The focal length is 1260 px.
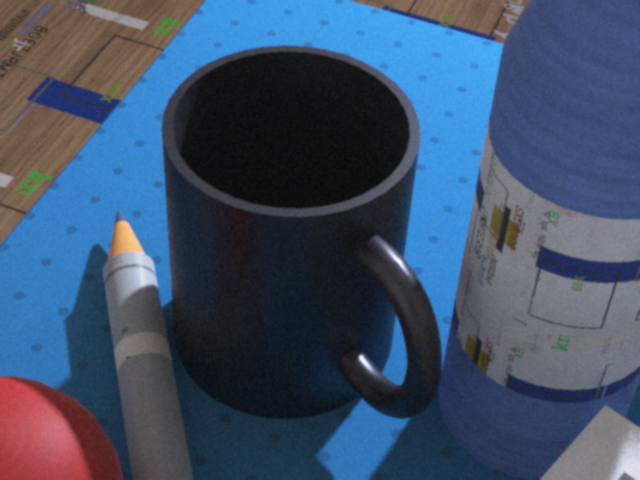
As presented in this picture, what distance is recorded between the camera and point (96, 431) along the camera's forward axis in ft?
1.10

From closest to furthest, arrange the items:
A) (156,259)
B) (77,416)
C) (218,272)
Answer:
(77,416), (218,272), (156,259)

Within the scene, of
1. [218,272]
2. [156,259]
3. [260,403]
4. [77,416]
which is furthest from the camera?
[156,259]

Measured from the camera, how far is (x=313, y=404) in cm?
39.8

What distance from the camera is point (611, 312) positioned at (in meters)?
0.33

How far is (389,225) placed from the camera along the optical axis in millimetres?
357

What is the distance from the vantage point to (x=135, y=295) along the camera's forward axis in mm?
411

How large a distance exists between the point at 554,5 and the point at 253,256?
0.11m

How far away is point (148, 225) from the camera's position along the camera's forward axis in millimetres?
458

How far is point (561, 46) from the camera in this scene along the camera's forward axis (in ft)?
0.95

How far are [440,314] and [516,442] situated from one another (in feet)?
0.23

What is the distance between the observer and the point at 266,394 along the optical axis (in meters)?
0.39

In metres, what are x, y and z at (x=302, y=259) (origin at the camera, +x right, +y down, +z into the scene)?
(-0.005, 0.005, 0.348)

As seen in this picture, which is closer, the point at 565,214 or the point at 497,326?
the point at 565,214

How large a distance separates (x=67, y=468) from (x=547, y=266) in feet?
0.44

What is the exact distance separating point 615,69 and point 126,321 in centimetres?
18.8

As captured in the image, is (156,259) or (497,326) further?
(156,259)

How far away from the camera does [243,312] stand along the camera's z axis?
0.37 m

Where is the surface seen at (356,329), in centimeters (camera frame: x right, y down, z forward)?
(1.1, 2.7, 38.0)

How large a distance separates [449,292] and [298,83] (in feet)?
0.32

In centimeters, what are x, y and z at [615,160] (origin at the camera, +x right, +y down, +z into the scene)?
(6.9, -1.9, 29.4)

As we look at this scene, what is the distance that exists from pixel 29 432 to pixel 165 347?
0.09 m

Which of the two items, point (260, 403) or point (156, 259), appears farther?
point (156, 259)
